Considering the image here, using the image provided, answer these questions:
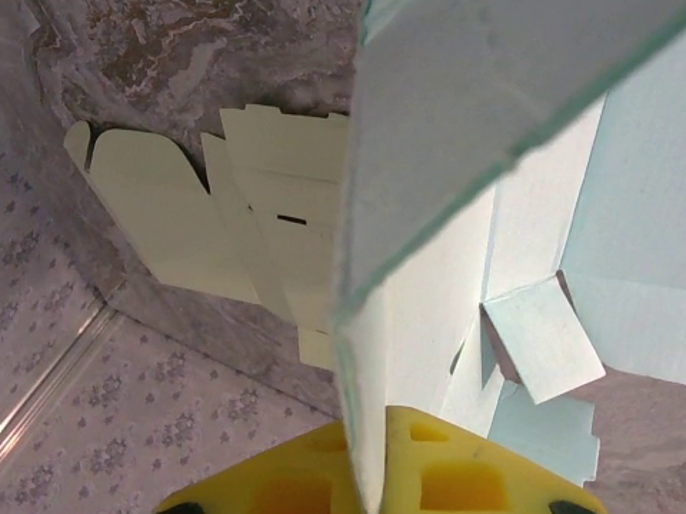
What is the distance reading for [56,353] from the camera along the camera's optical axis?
0.765m

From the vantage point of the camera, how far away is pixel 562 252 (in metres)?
0.223

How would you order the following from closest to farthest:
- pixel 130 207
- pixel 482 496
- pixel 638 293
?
pixel 482 496 → pixel 638 293 → pixel 130 207

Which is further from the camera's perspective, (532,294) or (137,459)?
(137,459)

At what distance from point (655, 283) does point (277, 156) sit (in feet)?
0.641

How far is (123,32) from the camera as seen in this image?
30.5 centimetres

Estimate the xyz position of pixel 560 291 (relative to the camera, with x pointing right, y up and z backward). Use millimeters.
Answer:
(90, -14, -226)

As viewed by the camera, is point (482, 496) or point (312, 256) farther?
point (312, 256)

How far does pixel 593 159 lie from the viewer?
20.0 cm

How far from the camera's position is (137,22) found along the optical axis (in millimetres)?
293

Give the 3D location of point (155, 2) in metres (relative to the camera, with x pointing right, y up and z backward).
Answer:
(-0.093, 0.127, -0.275)

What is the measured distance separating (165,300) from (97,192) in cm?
22.5

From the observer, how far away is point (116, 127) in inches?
15.37

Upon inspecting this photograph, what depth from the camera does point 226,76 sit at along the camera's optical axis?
29.5 cm

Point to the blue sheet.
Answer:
(510,73)

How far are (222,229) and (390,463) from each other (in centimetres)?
35.4

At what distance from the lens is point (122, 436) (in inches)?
29.11

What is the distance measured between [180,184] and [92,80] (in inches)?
3.35
